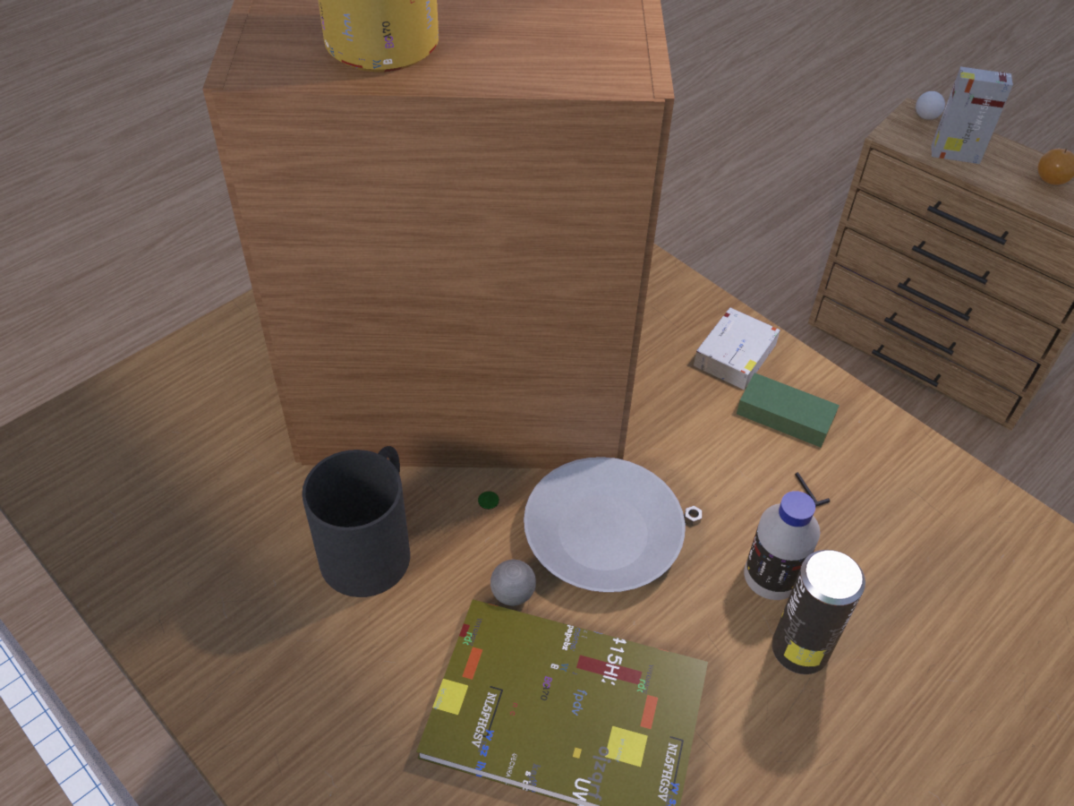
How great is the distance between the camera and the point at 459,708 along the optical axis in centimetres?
91.7

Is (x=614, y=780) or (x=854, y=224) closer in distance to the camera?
(x=614, y=780)

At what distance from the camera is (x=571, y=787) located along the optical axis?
87.5cm

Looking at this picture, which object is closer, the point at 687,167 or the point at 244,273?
the point at 244,273

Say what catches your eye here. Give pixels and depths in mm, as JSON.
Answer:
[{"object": "plate", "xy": [604, 524], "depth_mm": 1058}, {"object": "bottle", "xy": [781, 545], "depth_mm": 948}]

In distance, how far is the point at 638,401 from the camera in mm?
1169

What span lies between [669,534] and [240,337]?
544 millimetres

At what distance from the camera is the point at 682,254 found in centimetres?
272.0

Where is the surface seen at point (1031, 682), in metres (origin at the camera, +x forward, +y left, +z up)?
(0.962, -0.450, -0.255)

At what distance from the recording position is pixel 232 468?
109.6cm

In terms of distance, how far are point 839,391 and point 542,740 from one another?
1.744ft

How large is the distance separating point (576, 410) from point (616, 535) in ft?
0.429

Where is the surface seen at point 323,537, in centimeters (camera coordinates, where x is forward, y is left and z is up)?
(93.6, 18.9, -11.9)

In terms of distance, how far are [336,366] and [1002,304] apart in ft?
5.455

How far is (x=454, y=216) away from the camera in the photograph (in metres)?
0.848

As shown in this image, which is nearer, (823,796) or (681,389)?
(823,796)

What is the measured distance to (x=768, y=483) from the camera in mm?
1101

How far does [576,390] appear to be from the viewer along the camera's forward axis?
101.0 cm
